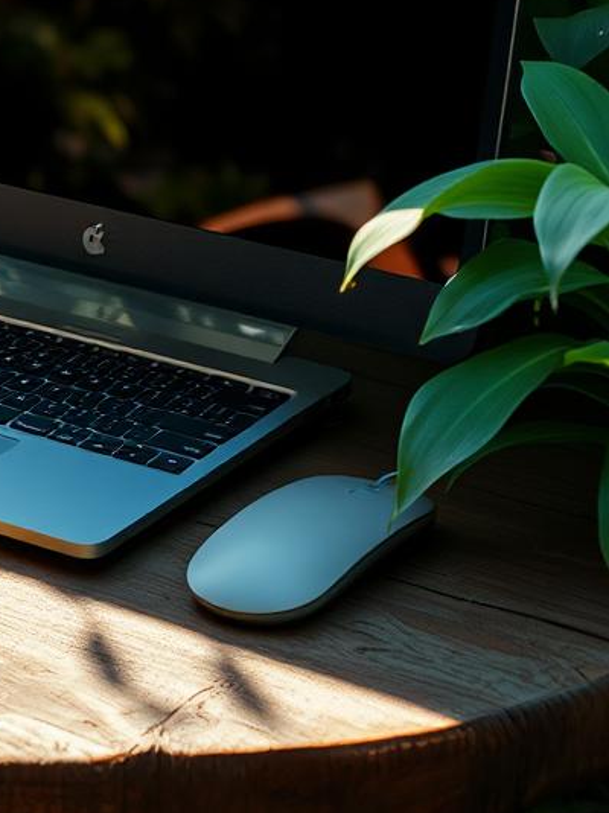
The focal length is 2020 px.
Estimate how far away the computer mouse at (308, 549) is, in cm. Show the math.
Endpoints: (218, 617), (389, 475)
Actual size: about 12.2 cm
Size in the image = sqrt((389 - 218)^2 + (617 - 475)^2) = 222 px
Depth = focal length * actual size / size in the image = 2020 * 12.2 / 222 = 111.0 cm
